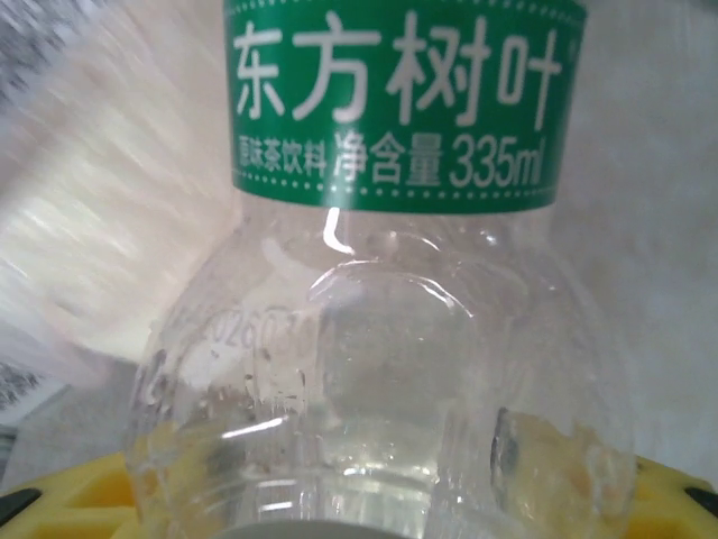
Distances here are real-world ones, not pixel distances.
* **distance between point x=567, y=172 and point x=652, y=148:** 0.06 m
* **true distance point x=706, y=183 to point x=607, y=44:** 0.20 m
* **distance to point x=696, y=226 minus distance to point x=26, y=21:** -0.09 m
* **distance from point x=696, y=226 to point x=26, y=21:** 0.57 m
